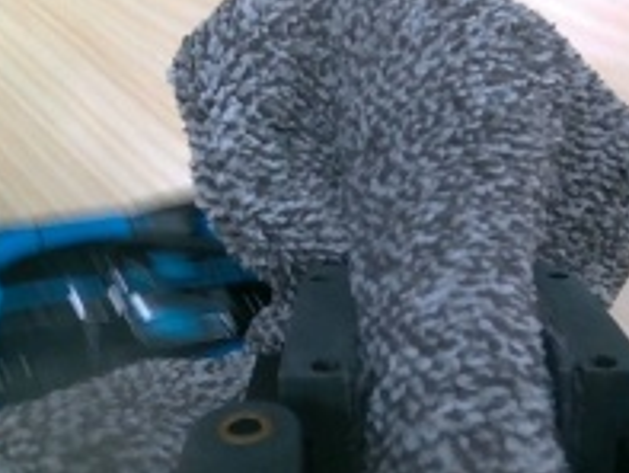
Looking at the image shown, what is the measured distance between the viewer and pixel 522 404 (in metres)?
0.070

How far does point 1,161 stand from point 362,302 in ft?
0.631

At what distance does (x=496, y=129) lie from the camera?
0.091 m

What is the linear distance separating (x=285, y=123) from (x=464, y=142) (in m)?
0.026

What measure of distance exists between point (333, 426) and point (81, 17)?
0.246 meters

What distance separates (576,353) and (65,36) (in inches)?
9.75

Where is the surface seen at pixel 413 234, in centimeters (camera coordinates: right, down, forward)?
(1.3, 0.0, 8.7)

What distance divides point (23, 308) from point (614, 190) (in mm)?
137

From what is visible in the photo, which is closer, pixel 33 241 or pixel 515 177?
pixel 515 177

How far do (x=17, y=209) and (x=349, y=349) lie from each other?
180 mm

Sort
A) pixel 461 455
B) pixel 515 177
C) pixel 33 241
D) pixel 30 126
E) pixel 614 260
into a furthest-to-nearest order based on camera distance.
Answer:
pixel 30 126 → pixel 33 241 → pixel 614 260 → pixel 515 177 → pixel 461 455

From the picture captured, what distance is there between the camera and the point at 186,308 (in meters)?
0.164

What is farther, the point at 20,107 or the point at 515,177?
the point at 20,107

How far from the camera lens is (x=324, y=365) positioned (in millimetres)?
75

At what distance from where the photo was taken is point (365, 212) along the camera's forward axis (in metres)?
0.094

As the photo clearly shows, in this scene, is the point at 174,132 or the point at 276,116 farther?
the point at 174,132

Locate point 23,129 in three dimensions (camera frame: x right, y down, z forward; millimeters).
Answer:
(-98, -36, 248)

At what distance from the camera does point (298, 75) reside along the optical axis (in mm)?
100

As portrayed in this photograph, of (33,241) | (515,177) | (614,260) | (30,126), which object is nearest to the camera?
(515,177)

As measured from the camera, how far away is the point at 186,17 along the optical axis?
0.864 feet

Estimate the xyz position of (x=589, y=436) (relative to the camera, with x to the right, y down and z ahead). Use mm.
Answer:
(30, 22, 72)

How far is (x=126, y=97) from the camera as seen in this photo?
246mm

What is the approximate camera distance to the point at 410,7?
96 mm
